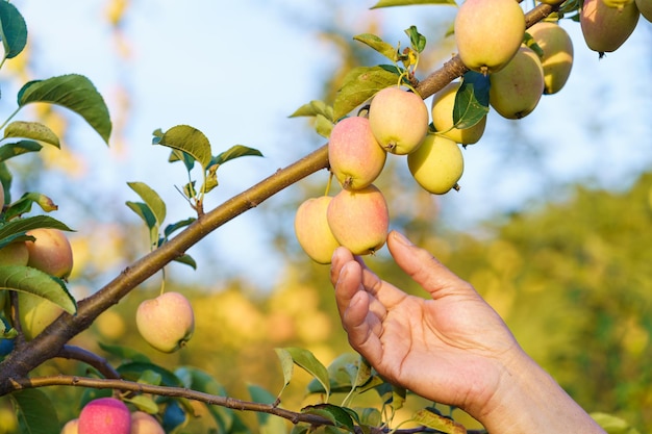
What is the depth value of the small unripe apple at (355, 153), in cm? 83.5 cm
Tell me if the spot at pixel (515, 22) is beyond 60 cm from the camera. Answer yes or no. yes
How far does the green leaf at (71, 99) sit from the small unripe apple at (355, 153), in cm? 24.4 cm
